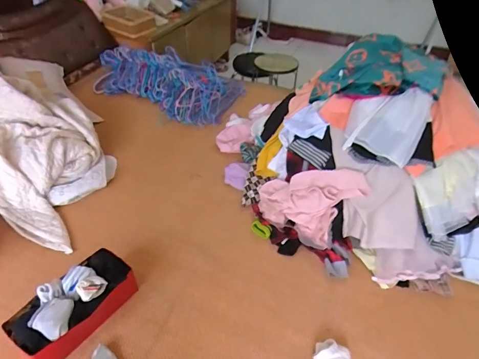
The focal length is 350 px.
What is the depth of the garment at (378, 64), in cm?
116.8
